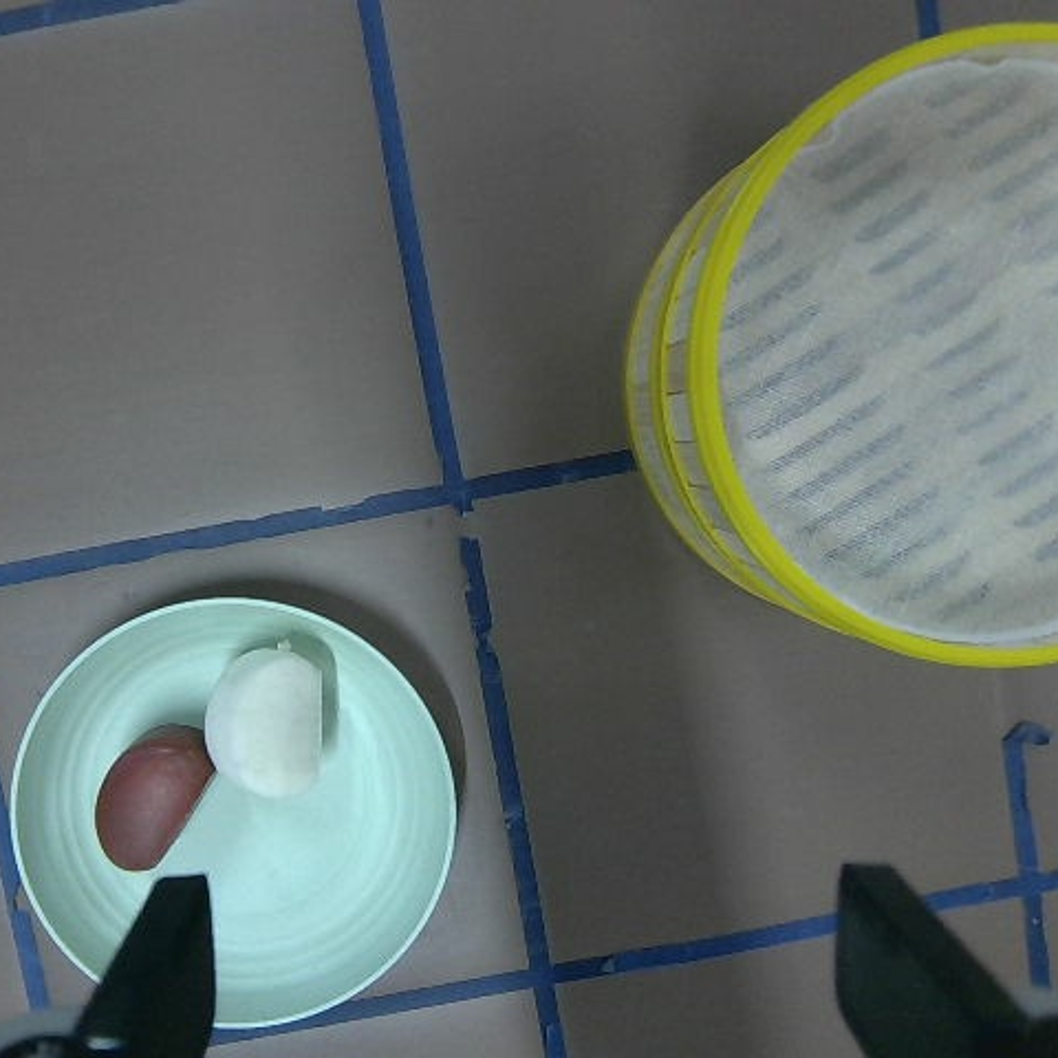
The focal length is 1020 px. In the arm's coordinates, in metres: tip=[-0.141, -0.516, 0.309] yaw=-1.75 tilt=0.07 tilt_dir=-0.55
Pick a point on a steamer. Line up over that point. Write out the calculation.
Steamer: pixel (918, 331)
Spot straight below the gripper: (453, 621)
Gap right in the image ≈ 0.173 m
Gap up in the image ≈ 0.118 m
Image right, in the arm's axes = (cos(yaw), sin(yaw)) = (cos(-1.75), sin(-1.75)) = (-0.178, -0.984)
Image up, in the arm's axes = (-sin(yaw), cos(yaw)) = (0.984, -0.178)
Move = gap right × image right + gap up × image up = 0.173 × (-0.178, -0.984) + 0.118 × (0.984, -0.178) = (0.085, -0.191) m
Goal = tip + move = (-0.141, -0.516) + (0.085, -0.191) = (-0.056, -0.707) m
Distance to move = √(0.085² + (-0.191)²) = 0.209 m
Lined up before the move (within 0.02 m)? 0.209 ≥ 0.02, so no
